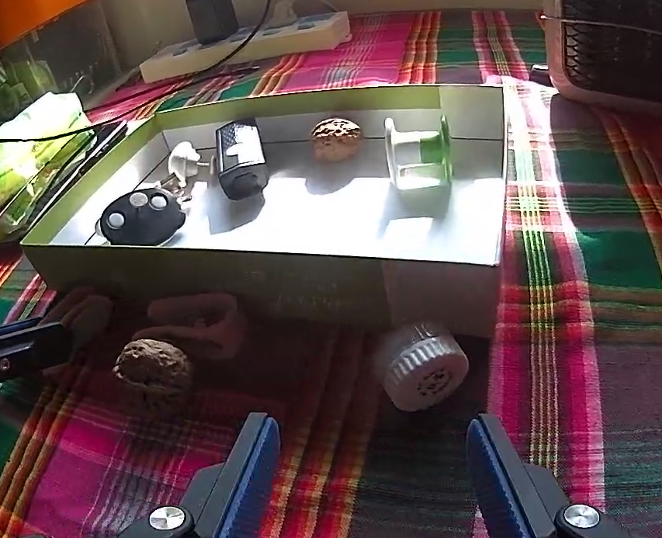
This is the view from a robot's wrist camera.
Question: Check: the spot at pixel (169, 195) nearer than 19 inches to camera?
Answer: Yes.

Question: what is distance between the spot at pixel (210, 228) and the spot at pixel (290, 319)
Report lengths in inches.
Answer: 3.4

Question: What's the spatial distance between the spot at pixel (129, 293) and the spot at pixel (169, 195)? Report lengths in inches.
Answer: 2.7

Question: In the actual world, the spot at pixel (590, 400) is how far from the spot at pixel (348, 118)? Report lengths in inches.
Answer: 8.3

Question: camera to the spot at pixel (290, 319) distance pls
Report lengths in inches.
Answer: 7.6

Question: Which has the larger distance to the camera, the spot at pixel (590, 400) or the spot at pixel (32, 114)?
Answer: spot at pixel (32, 114)

